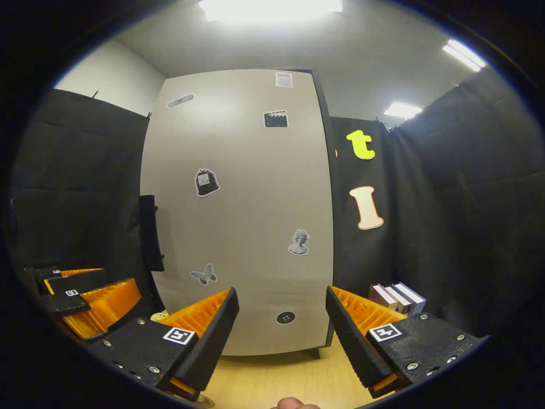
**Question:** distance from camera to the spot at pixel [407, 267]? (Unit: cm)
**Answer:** 76.2 cm

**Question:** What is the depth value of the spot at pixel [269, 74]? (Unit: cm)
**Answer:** 32.2 cm

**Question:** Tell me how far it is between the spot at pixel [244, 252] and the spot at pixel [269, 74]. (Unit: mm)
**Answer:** 445 mm

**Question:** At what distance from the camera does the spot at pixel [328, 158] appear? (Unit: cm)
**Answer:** 32.6 cm

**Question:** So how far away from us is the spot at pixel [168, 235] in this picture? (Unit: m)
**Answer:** 0.297 m

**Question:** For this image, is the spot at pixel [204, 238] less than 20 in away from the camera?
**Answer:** Yes

